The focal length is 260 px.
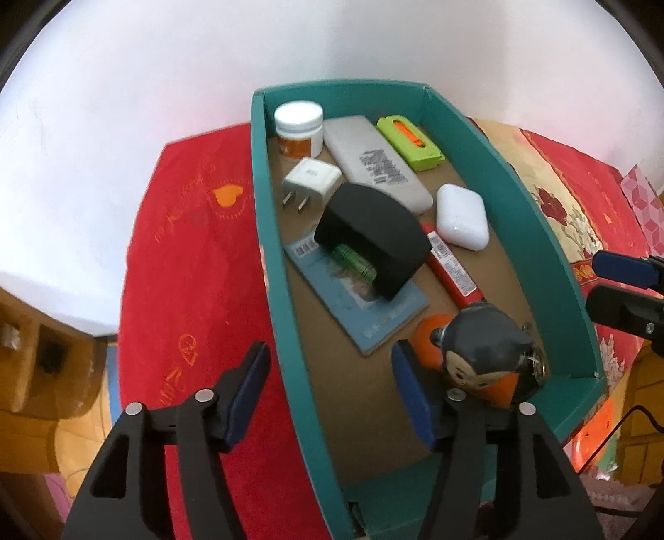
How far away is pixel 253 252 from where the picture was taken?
0.17m

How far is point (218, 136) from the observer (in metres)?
0.23

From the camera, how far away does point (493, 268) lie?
0.541 feet

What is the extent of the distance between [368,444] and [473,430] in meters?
0.08

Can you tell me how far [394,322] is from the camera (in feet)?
0.47

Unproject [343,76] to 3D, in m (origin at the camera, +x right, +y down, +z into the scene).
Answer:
(0.013, -0.258, 0.220)

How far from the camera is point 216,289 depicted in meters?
0.15

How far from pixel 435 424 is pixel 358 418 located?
6.8 cm

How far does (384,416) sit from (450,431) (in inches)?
2.72

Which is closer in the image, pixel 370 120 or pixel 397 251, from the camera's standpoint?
pixel 397 251

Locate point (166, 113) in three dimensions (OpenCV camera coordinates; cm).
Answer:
(-18.4, -20.1, 18.3)

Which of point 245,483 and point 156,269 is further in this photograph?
point 156,269

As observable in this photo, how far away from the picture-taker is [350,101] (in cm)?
19.9

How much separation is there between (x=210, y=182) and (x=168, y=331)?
0.439 ft

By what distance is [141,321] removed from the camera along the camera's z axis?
0.475 ft

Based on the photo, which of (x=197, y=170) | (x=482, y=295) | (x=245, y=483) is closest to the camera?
(x=245, y=483)

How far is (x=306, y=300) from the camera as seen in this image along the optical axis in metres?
0.15

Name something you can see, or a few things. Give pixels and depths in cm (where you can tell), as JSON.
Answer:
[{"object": "grey remote-like slab", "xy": [373, 162], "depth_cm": 18.1}, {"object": "red cloth", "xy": [187, 249], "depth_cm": 16.6}, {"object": "white case", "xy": [460, 216], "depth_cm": 16.2}, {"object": "black cable", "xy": [637, 408]}, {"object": "teal open box", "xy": [266, 249], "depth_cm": 10.7}, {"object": "blue booklet", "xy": [373, 315], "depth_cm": 14.6}]
